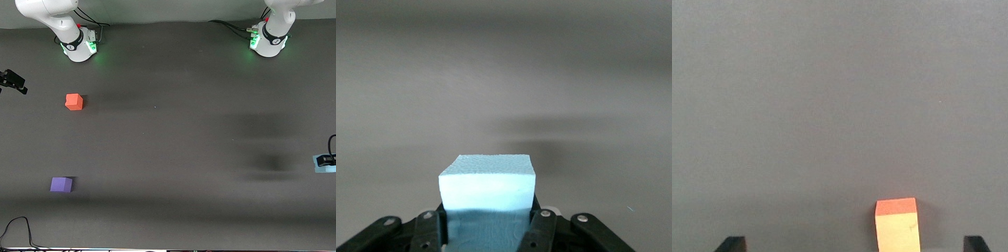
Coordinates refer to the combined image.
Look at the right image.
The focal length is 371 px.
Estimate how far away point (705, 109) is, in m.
0.587
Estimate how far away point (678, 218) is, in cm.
61.7
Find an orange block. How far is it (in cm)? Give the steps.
Pixel: (897, 227)
Edge pixels: (876, 229), (919, 225)
Span in the image = √((919 - 876)² + (229 - 225)²) = 43 px
True span ≈ 6.2 cm
Distance = focal length × true span / span in the image = 371 × 6.2 / 43 = 53.5 cm
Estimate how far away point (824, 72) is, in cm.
56.7
